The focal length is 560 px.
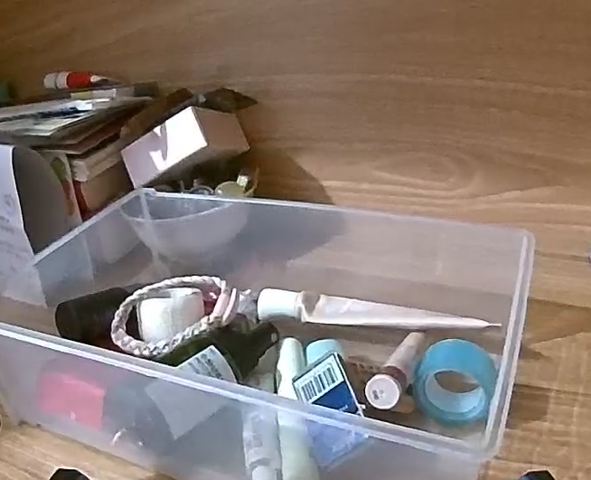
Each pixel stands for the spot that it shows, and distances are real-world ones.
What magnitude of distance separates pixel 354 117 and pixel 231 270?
0.495 ft

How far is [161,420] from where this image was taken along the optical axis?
0.215 meters

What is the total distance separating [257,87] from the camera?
433 millimetres

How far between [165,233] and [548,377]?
10.34 inches

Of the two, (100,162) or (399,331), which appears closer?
(399,331)

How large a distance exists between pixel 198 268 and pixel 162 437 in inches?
6.66

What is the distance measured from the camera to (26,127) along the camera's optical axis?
37.0 cm

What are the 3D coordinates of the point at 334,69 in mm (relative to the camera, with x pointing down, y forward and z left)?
(-128, 405, -29)

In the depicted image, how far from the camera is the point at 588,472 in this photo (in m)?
0.217

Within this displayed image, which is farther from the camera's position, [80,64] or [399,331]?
[80,64]

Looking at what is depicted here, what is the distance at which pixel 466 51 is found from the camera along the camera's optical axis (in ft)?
1.192

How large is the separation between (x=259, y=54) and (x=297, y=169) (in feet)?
0.321

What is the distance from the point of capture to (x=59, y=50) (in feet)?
1.582

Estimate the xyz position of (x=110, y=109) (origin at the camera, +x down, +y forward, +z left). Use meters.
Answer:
(-0.102, 0.401, 0.138)

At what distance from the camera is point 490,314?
0.300 m

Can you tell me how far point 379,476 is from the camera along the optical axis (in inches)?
6.87

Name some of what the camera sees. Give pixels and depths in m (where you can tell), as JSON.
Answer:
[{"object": "pale tube", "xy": [374, 312], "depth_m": 0.313}, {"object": "clear plastic bin", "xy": [478, 455]}, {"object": "blue tape roll", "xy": [455, 380], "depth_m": 0.253}]

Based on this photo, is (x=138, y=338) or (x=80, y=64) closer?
(x=138, y=338)
